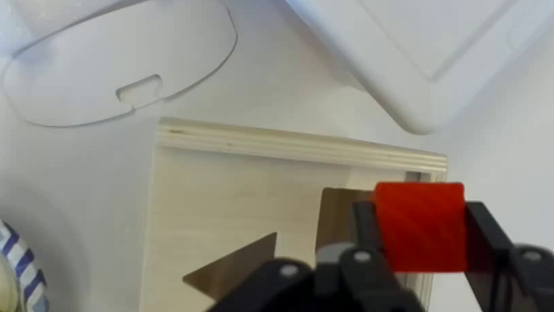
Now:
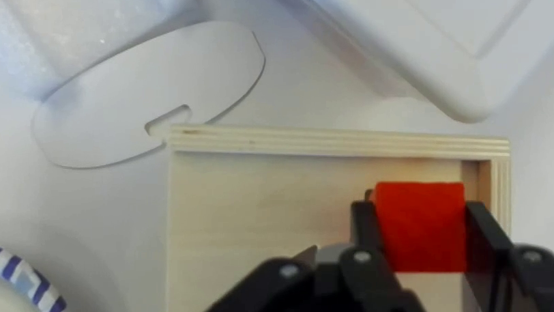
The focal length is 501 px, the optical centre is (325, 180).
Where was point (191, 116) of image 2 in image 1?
[161, 86]
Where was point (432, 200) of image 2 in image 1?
moved
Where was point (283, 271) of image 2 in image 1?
on the gripper
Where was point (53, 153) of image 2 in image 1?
[23, 110]
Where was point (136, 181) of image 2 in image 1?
[104, 143]
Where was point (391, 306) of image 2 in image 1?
on the gripper
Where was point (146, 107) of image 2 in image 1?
[118, 73]
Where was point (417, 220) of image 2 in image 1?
moved
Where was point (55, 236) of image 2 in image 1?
[22, 189]
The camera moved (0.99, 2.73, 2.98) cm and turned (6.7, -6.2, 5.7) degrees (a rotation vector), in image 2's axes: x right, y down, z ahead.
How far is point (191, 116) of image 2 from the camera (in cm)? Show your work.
Same point in image 1: (161, 86)
Lens distortion: small
With the camera's turn undone = (161, 86) rotated by (-6.7, 6.2, -5.7) degrees = (216, 161)
Parallax in y = 161 − 116 = 45 px
Pixels from centre = 161 − 180 = -19 px
Depth = (focal length × move down − pixels from centre × move ahead) ÷ parallax = (501 × 2.73 − (-19) × 2.98) ÷ 45 = (1367.73 − (-56.62)) ÷ 45 = 1424.35 ÷ 45 = 31.7 cm
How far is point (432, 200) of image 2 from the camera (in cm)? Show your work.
Same point in image 1: it moved, so can't triangulate
Estimated depth ≈ 16.5 cm
